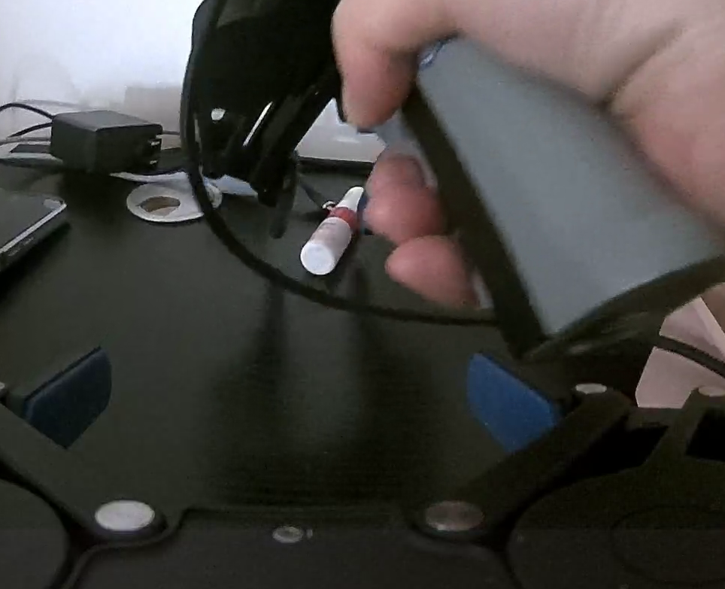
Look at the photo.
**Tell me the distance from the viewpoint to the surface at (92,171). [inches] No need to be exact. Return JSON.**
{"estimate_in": 12}

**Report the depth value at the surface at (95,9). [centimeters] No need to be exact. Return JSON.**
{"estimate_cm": 35}

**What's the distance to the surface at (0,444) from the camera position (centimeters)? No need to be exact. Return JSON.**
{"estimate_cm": 7}

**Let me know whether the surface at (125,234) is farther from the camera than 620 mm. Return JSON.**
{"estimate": false}

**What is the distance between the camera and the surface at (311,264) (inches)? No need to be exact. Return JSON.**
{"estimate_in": 11}

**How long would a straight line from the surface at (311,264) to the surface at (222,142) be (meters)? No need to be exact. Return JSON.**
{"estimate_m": 0.08}

